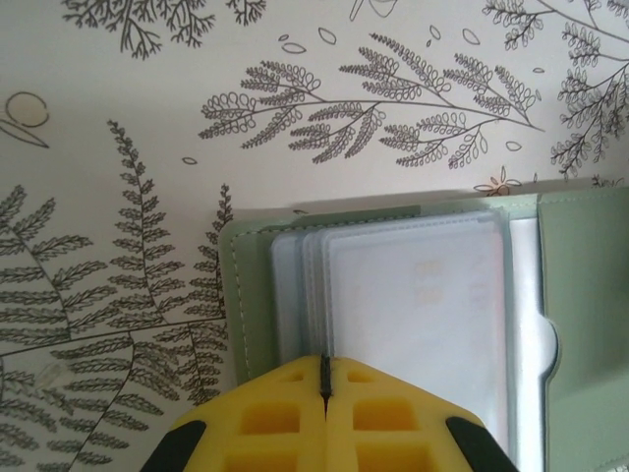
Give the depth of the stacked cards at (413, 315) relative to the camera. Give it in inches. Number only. 4.1
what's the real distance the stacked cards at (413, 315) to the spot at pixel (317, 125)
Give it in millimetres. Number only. 57
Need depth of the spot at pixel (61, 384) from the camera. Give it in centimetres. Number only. 8.5
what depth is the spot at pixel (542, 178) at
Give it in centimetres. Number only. 13.1
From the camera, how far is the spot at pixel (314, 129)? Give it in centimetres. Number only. 10.2
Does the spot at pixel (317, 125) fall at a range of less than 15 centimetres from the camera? yes
